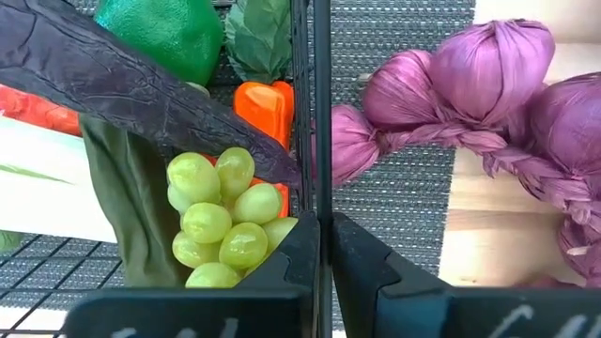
(1) Which direction and how far sideways to align the fingertips with the yellow-green fruit at (208, 219)?
(A) 0.046 m right
(B) 0.046 m left
Solution: B
(2) please estimate depth for the yellow-green fruit at (208, 219)
(A) 0.121 m
(B) 0.261 m
Solution: A
